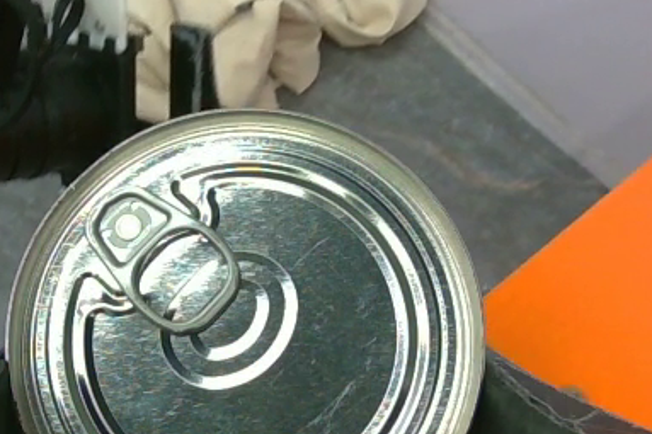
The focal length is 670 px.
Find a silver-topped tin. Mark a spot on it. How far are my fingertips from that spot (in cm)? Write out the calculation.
Where the fingertips would meet: at (247, 353), depth ≈ 14.9 cm
Silver-topped tin: at (245, 348), depth ≈ 11.9 cm
Ahead = object depth - fingertip depth = 11.9 - 14.9 = -3.0 cm
Right of the fingertips ≈ 0.0 cm
Down from the fingertips ≈ -0.4 cm
Straight-line distance = sqrt(ahead^2 + right^2 + down^2) = sqrt((-3.0)^2 + 0.0^2 + (-0.4)^2) = 3.0 cm
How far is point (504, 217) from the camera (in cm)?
65.1
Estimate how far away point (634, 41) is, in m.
0.596
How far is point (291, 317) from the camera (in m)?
0.120
